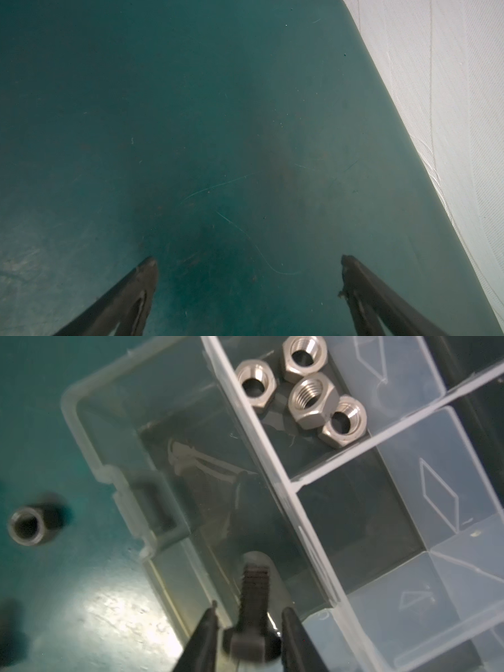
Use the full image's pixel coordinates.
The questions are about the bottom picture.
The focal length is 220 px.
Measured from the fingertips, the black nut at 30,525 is 0.140 meters away.
